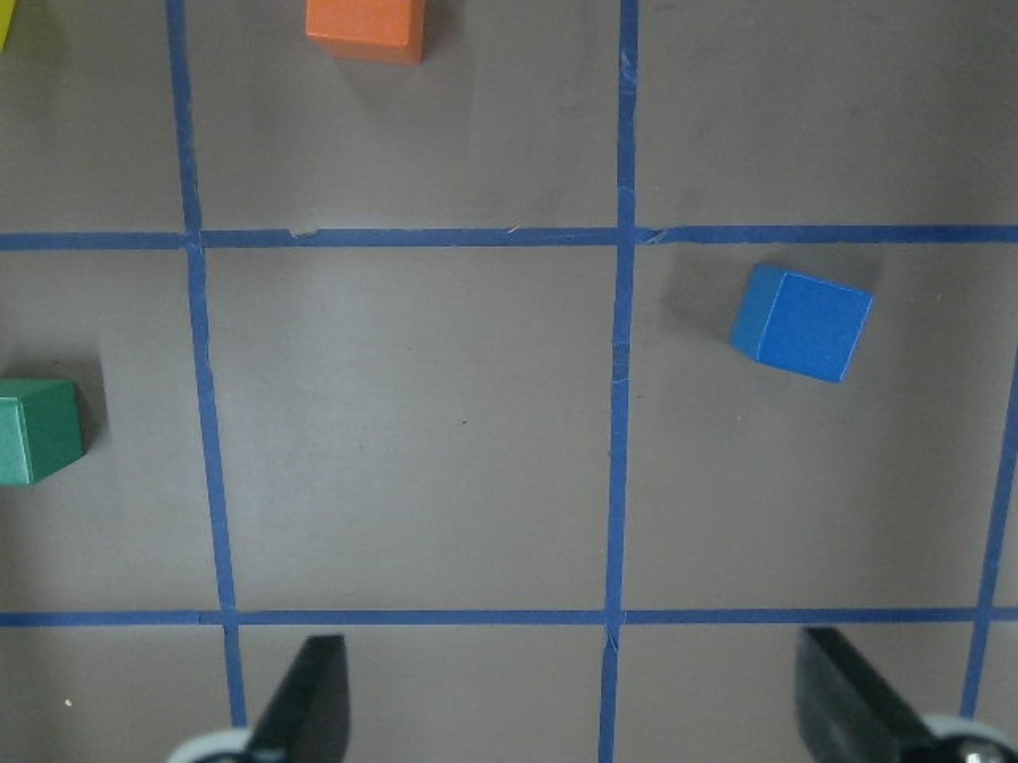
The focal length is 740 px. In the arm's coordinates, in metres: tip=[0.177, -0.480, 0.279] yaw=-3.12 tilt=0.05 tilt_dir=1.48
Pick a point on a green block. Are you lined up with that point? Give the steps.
Green block: pixel (40, 429)
Spot straight below the gripper: (535, 403)
Offset right in the image ≈ -0.274 m
Offset up in the image ≈ -0.001 m
Image right, in the arm's axes = (cos(yaw), sin(yaw)) = (cos(-3.12), sin(-3.12)) = (-1.000, -0.022)
Image up, in the arm's axes = (-sin(yaw), cos(yaw)) = (0.022, -1.000)
Move = offset right × image right + offset up × image up = -0.274 × (-1.000, -0.022) + (-0.001) × (0.022, -1.000) = (0.274, 0.007) m
New position = tip + move = (0.177, -0.480) + (0.274, 0.007) = (0.451, -0.473) m
Distance to move = √(0.274² + 0.007²) = 0.274 m
Lined up (within 0.02 m)? 0.274 ≥ 0.02, so no
